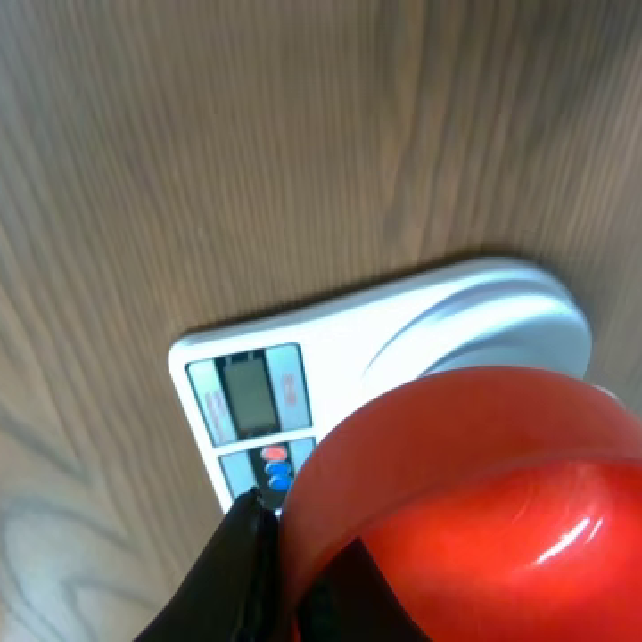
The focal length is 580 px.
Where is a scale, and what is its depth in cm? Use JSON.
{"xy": [277, 373], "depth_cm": 28.2}
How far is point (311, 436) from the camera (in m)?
0.32
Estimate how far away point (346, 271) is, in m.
0.28
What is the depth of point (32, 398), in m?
0.28
